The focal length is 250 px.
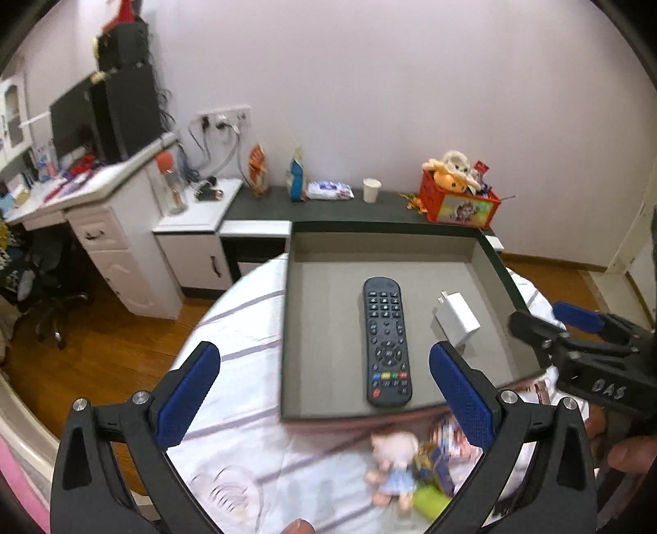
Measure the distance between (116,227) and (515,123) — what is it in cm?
175.7

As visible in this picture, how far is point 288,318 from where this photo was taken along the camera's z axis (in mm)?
270

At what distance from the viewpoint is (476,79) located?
70.8 centimetres

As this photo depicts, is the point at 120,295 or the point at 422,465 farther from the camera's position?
the point at 120,295

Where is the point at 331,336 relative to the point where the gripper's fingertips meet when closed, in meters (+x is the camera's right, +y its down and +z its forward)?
(0.010, 0.037, 0.139)

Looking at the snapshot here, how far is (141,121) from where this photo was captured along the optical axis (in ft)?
2.220

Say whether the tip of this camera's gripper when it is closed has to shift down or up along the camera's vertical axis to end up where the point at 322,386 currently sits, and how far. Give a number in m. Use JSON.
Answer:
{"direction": "down", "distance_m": 0.079}

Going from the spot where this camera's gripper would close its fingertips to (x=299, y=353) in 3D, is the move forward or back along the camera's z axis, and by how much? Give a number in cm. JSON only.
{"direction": "forward", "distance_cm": 12.2}

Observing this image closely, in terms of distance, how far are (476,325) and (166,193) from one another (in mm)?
1065

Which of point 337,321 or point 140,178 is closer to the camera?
point 337,321

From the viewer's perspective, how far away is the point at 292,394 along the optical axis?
221 mm

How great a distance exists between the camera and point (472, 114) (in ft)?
2.732

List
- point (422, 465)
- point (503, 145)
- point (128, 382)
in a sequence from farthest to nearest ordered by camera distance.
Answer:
point (503, 145) > point (128, 382) > point (422, 465)

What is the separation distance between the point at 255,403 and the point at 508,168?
4.791 feet

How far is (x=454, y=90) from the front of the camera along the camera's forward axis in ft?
2.524

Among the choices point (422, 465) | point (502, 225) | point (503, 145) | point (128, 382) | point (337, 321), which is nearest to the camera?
point (422, 465)

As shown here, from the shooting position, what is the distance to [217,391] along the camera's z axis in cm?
21.8

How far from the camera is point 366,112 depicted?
0.895 meters

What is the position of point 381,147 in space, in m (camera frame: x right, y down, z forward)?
(0.261, -0.541, 1.004)

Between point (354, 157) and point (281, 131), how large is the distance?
13.42 inches

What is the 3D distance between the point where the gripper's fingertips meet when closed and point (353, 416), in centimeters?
8.4

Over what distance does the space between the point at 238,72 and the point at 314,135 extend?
1.453 ft

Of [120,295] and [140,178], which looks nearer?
[140,178]

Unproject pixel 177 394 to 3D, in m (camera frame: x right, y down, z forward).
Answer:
(-0.049, 0.042, 0.068)

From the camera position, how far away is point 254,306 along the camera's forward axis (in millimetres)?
294

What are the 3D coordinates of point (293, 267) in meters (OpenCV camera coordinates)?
(-0.038, -0.004, 0.330)

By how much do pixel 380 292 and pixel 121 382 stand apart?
4.032ft
